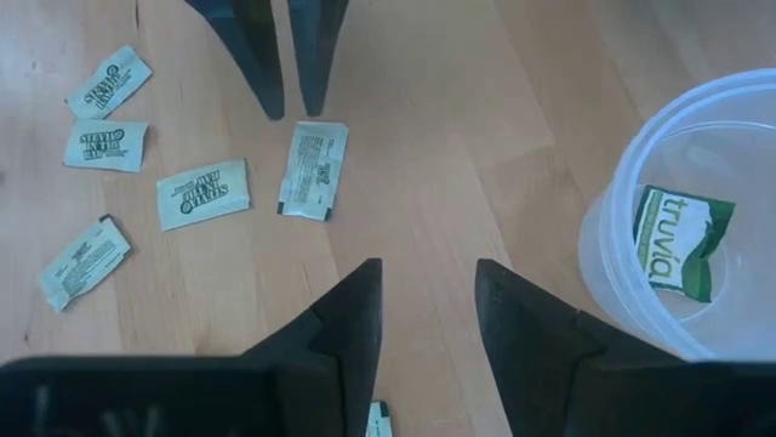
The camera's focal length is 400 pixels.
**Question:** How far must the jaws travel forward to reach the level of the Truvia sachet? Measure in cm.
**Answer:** 8.2 cm

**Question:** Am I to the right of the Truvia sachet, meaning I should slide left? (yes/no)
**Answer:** no

